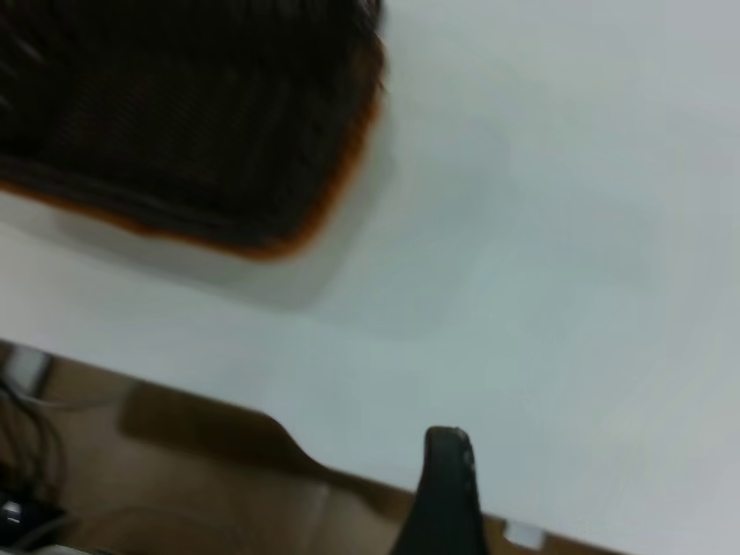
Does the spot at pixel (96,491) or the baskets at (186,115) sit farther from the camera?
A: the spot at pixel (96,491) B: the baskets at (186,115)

A

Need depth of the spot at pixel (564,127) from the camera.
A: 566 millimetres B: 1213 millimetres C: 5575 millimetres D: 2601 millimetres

A

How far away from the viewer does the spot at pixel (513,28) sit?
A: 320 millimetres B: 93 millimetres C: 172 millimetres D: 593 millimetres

D

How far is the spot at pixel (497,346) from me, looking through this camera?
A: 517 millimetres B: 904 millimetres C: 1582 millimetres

A

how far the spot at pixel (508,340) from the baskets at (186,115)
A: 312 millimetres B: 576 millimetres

A

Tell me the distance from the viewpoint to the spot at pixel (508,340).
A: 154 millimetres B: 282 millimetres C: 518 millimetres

C

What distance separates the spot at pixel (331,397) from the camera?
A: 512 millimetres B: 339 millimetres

A

